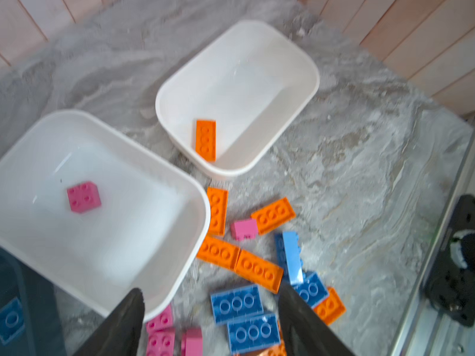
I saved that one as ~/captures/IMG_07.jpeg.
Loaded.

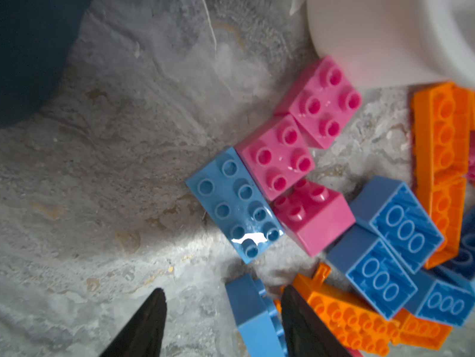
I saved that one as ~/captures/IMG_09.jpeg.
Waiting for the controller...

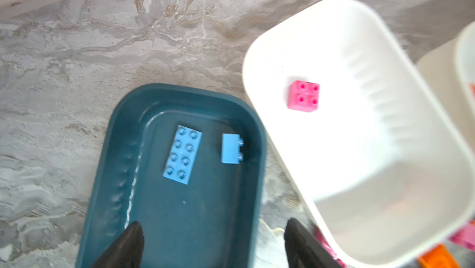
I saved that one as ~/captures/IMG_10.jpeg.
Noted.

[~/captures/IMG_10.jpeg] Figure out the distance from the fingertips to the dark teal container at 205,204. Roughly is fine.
Something like 16 centimeters.
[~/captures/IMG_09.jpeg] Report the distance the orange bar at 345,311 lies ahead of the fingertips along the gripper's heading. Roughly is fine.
Approx. 3 centimeters.
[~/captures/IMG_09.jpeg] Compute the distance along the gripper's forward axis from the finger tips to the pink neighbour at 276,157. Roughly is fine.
Looks like 4 centimeters.
